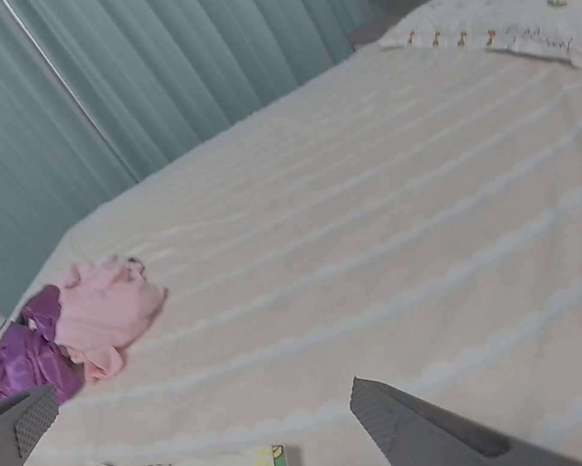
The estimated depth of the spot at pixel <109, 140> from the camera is one hundred thirty-two centimetres.
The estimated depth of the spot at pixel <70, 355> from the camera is thirty-seven centimetres.
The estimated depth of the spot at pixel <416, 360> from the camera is twenty-four centimetres.
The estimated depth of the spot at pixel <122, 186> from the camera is one hundred forty-five centimetres.
